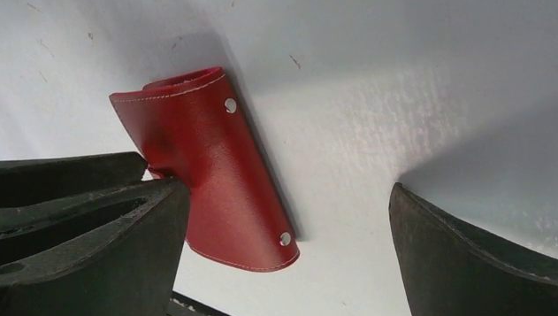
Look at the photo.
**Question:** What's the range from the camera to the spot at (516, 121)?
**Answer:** About 11 cm.

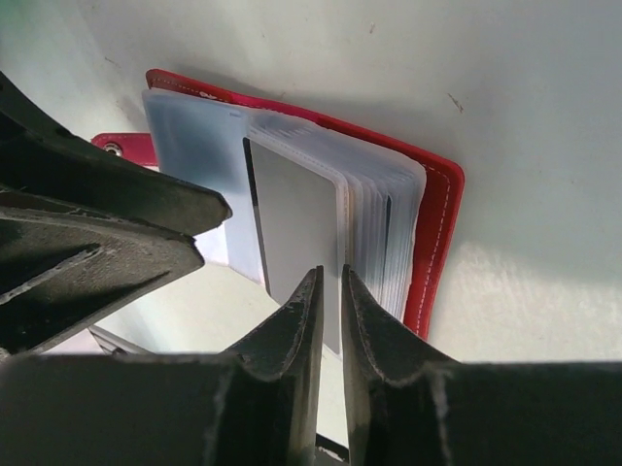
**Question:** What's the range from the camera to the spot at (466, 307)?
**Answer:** About 15 cm.

